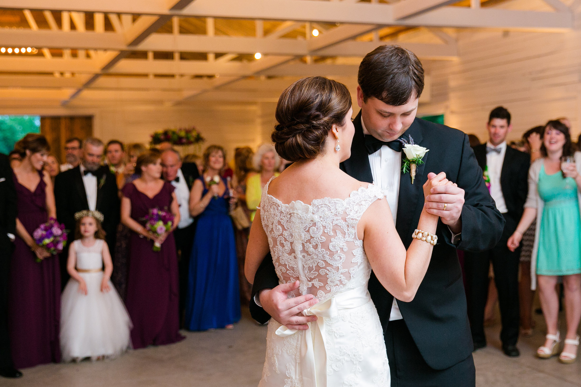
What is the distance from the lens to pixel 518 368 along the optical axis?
4.35m

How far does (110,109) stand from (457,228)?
598 inches

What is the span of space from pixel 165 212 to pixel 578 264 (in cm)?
346

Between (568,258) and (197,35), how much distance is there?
5657 mm

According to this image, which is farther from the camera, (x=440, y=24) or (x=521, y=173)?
(x=440, y=24)

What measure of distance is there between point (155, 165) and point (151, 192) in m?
0.25

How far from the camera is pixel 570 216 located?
14.7 feet

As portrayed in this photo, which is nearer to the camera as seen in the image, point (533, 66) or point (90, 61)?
point (533, 66)

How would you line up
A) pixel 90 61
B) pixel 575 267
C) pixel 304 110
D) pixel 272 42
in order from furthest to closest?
1. pixel 90 61
2. pixel 272 42
3. pixel 575 267
4. pixel 304 110

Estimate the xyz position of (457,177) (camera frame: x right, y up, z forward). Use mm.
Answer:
(533, 50, 1814)

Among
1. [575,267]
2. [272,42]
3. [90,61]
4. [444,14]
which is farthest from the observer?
[90,61]

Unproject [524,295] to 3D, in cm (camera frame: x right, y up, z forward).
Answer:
(218, -95, 531)

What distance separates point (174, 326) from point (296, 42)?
493 cm

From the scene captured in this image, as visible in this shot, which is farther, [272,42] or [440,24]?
[272,42]

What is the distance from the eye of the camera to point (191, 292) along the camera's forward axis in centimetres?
575

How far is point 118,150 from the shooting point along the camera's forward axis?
6.83 m

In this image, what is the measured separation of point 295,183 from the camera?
1663mm

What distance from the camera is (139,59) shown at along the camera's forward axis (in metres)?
15.0

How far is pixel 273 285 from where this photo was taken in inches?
71.3

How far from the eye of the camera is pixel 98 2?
5412mm

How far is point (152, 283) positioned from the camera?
5.16 meters

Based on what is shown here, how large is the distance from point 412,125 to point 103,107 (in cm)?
1487

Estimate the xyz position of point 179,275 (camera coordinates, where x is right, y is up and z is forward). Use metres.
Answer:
(-1.21, -0.89, 6.21)
